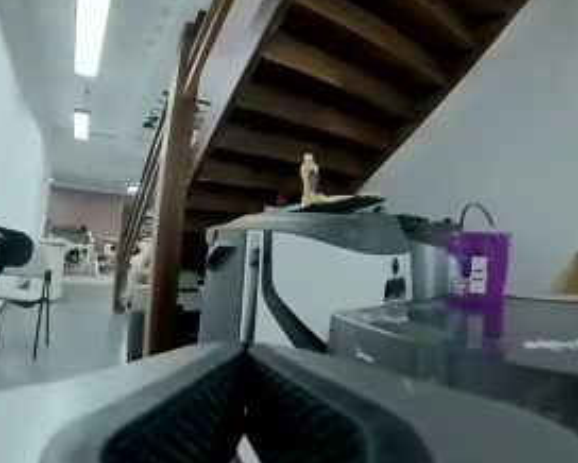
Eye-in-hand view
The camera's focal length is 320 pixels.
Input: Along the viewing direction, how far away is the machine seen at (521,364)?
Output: 0.33 m
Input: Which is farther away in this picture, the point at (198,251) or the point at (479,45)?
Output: The point at (198,251)
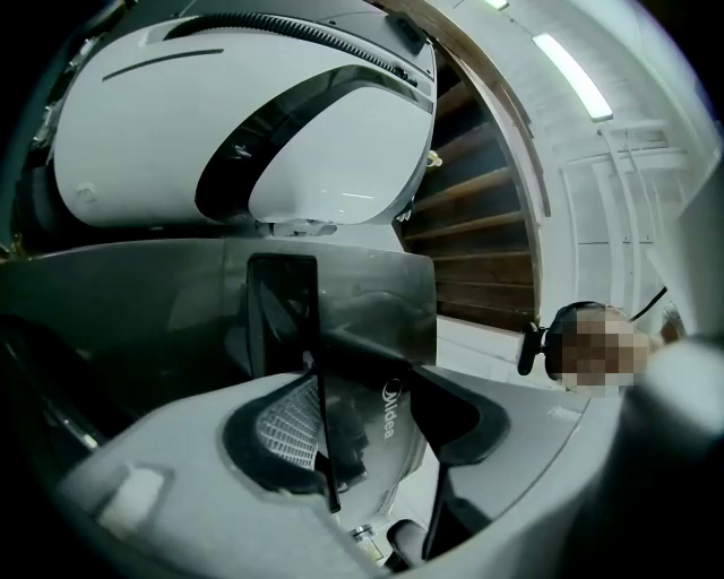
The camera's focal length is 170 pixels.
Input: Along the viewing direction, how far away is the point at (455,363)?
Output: 1.92 m
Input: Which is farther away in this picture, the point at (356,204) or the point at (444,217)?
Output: The point at (444,217)
